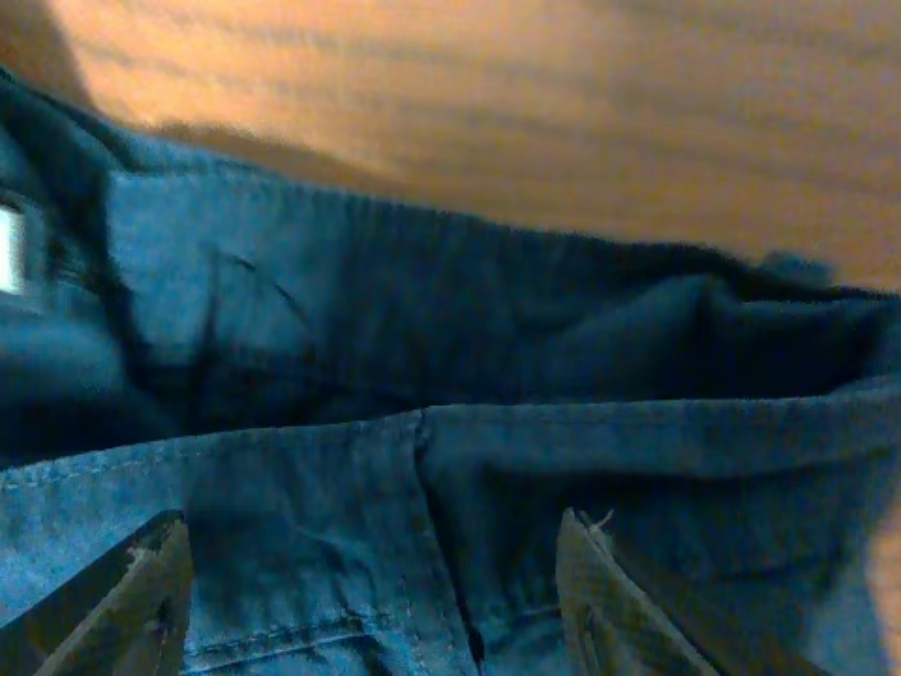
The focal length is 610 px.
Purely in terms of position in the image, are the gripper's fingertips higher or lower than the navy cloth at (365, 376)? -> lower
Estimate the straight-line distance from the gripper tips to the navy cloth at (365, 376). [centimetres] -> 5
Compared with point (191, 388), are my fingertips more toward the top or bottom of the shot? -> bottom
